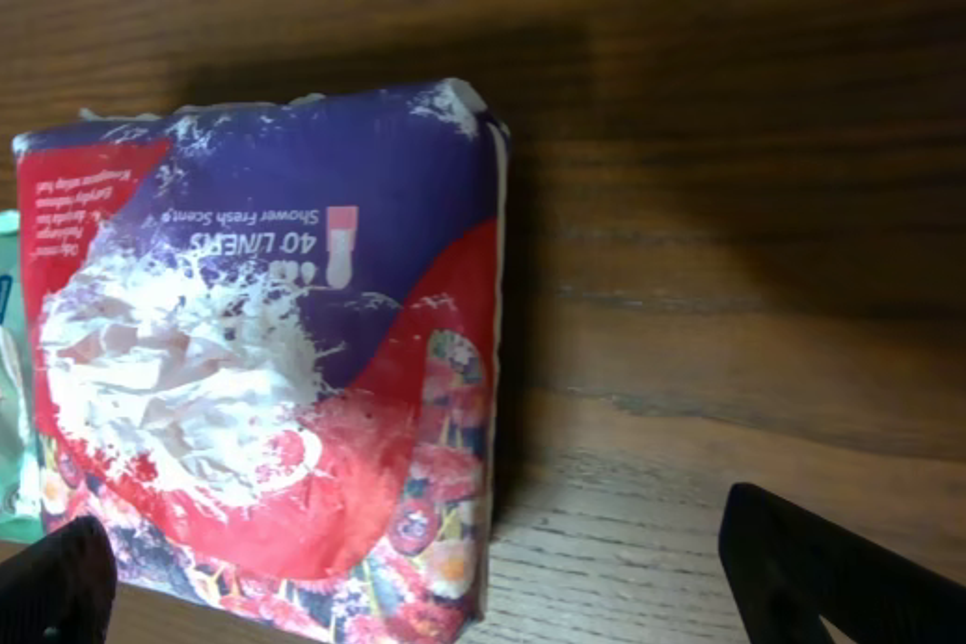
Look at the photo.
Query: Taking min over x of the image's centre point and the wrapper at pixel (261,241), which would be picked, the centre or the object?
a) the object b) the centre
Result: a
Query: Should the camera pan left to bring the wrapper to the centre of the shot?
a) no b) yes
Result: b
